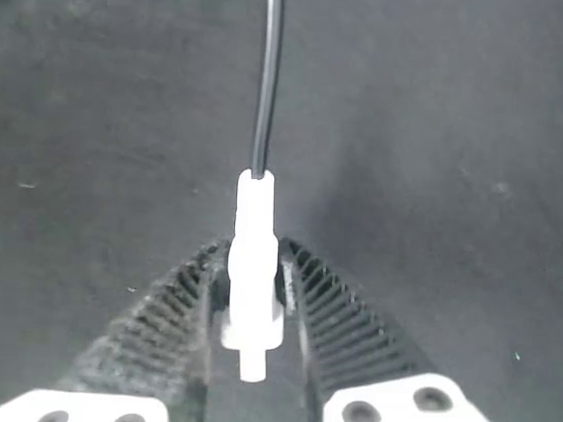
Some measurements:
Prompt: I'd like the distance from the camera to the two-prong plug at (255, 213). Report lengths in millimetres. A rough figure will do.
Response: The two-prong plug at (255, 213) sits about 114 mm away.

Prompt: How far away from the viewer does the surface at (386, 27) sit (millimetres)? A rough figure will do.
Response: 146 mm.

Prompt: For this image, determine the depth of the surface at (200, 274). Report lengths in millimetres. A rough figure will do.
Response: It's roughly 111 mm from the lens.

